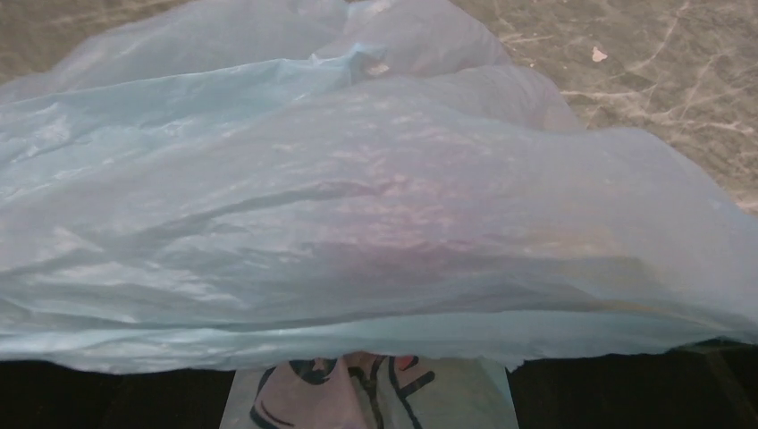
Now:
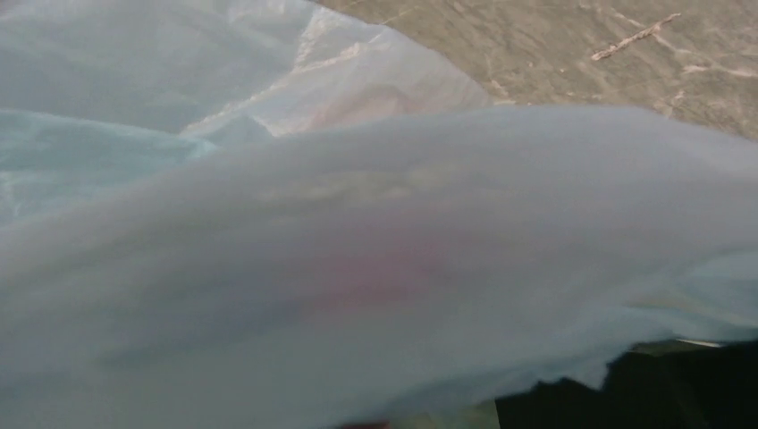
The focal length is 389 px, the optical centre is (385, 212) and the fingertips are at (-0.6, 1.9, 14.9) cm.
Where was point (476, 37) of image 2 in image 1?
out of view
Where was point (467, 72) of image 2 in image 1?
[478, 17]
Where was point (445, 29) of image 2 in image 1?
out of view
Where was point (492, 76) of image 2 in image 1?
[499, 15]
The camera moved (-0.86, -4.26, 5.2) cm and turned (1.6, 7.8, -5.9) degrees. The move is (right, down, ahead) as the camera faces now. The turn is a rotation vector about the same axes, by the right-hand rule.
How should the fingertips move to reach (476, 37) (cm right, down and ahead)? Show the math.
In image 1: out of view, so can't triangulate
Estimated depth ≈ 25.5 cm
Right of the camera = (x - centre x) × depth / focal length = (476 - 385) × 25.5 / 389 = 6.0 cm
Down from the camera = (y - centre y) × depth / focal length = (37 - 212) × 25.5 / 389 = -11.5 cm
From the fingertips = (right, down, depth) - fingertips = (6.0, -11.5, 25.5) - (-0.6, 1.9, 14.9) = (6.6, -13.4, 10.6) cm
Would the fingertips close on that exact spot? no
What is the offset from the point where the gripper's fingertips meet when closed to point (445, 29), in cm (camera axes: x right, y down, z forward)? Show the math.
In image 1: out of view, so can't triangulate
Estimated depth ≈ 25.3 cm
Right of the camera = (x - centre x) × depth / focal length = (445 - 385) × 25.3 / 389 = 3.9 cm
Down from the camera = (y - centre y) × depth / focal length = (29 - 212) × 25.3 / 389 = -11.9 cm
From the fingertips = (right, down, depth) - fingertips = (3.9, -11.9, 25.3) - (-0.6, 1.9, 14.9) = (4.5, -13.8, 10.4) cm
Would the fingertips close on that exact spot? no
